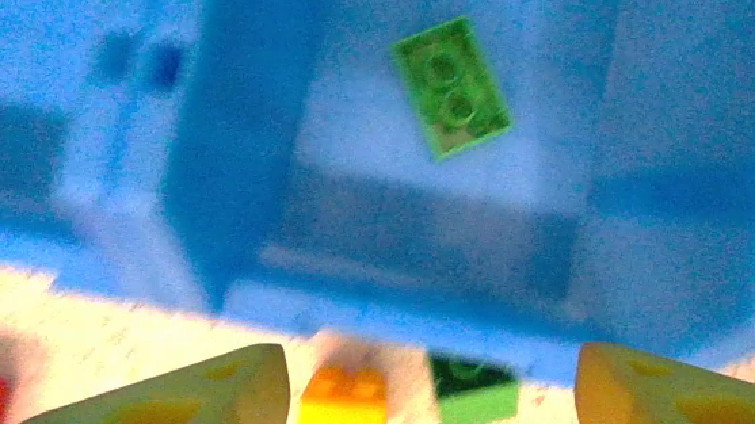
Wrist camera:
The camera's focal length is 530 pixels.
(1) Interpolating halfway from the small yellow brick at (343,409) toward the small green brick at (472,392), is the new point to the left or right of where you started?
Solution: right
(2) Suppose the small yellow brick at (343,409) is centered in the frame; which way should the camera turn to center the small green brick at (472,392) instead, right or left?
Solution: right
